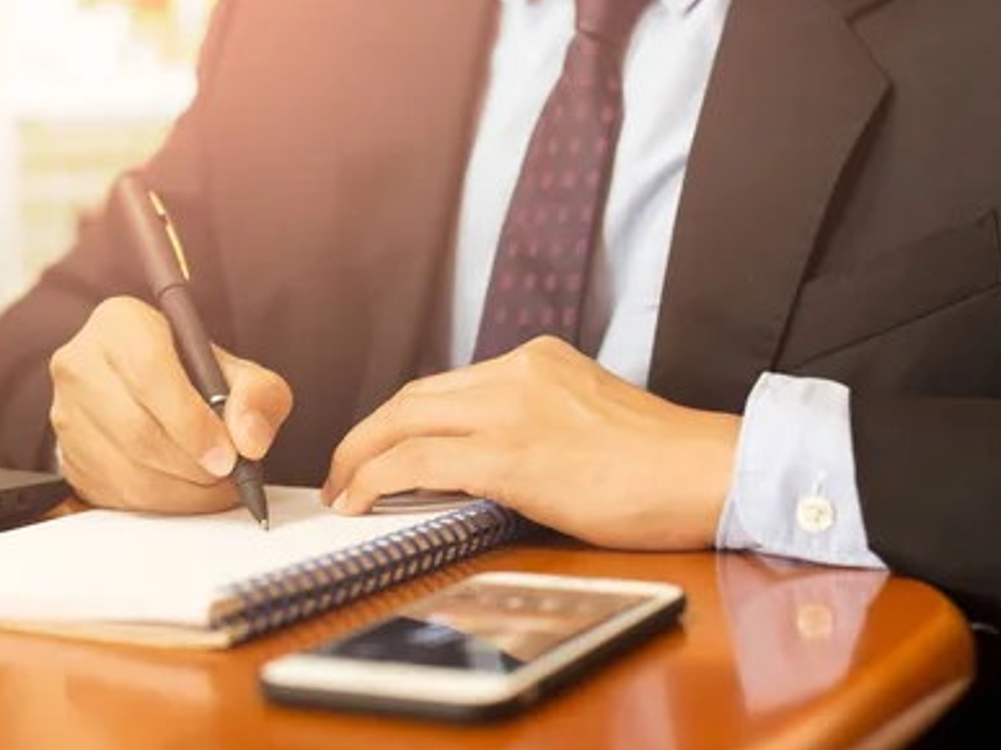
Work out which of the white smartphone and the black pen is closer to the camera. Answer: the white smartphone
Given the shirt cuff and the suit sleeve at (94, 272), return the one closer to the camera. Answer: the shirt cuff
